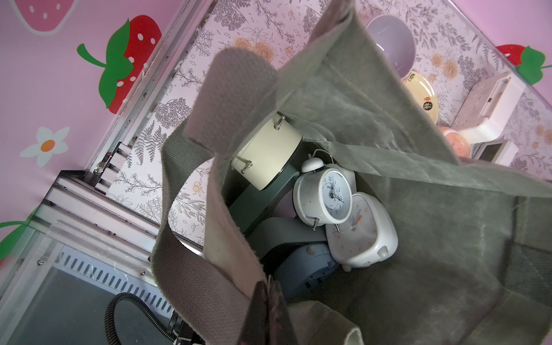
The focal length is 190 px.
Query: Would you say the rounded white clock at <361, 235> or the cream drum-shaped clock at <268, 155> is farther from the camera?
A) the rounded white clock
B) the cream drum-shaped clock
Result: A
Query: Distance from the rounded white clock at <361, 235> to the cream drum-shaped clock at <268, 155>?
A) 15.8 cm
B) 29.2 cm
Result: A
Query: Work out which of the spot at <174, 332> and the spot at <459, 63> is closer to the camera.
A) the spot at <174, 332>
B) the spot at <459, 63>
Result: A
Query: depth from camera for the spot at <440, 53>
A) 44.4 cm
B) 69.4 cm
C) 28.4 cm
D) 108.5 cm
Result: A
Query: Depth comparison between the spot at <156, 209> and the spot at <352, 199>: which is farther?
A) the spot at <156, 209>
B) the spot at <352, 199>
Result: A
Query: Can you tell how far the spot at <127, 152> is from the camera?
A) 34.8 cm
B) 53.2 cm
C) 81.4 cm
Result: A
